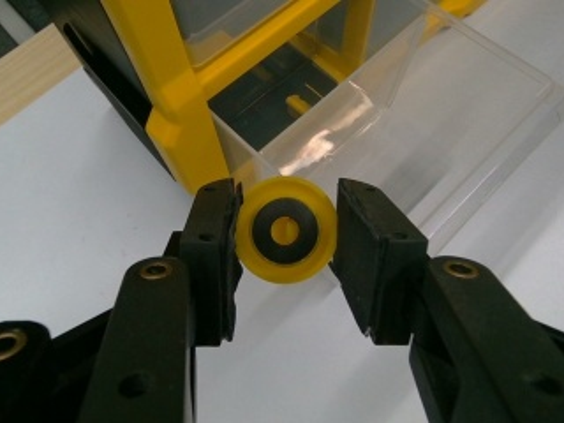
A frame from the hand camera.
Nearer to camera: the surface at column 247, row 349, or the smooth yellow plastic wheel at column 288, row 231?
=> smooth yellow plastic wheel at column 288, row 231
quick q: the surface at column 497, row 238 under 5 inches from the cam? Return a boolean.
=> False
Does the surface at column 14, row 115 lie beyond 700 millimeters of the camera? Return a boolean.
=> False
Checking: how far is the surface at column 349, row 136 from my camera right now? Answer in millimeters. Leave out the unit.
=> 273
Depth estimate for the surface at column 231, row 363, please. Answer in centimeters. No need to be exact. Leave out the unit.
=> 22
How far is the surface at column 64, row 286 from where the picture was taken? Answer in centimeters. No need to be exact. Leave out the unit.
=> 25
